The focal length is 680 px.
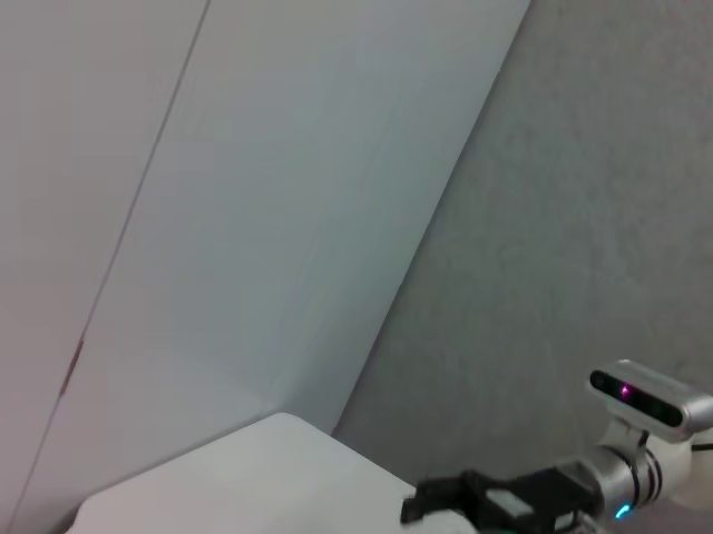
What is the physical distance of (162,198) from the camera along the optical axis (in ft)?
1.59

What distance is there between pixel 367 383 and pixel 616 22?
0.72 meters

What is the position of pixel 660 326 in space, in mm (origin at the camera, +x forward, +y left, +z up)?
(1057, -480, -88)

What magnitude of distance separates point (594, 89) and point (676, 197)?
20.7 centimetres

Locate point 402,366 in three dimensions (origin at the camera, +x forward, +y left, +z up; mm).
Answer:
(1216, -96, -174)

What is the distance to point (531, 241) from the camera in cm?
111.5

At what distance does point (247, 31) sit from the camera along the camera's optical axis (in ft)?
1.60

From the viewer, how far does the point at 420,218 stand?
1.10 m

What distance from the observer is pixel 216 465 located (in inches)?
28.09

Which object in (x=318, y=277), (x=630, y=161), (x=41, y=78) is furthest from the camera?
(x=630, y=161)

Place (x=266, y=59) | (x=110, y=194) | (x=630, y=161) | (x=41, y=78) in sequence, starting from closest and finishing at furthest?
1. (x=41, y=78)
2. (x=110, y=194)
3. (x=266, y=59)
4. (x=630, y=161)

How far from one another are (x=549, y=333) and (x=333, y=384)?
364 millimetres

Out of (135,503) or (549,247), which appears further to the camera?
(549,247)

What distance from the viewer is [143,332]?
0.54 meters

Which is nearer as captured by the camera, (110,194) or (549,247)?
(110,194)

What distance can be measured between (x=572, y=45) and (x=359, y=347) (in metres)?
0.59

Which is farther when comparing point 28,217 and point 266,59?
point 266,59

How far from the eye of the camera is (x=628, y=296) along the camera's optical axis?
106.9 centimetres

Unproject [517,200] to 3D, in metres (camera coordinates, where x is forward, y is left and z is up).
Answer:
(1.119, -0.277, 0.114)

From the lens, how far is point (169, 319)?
566 mm

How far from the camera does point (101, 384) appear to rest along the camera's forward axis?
20.67 inches

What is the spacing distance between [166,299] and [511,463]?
0.81 m

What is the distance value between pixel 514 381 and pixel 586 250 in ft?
0.81
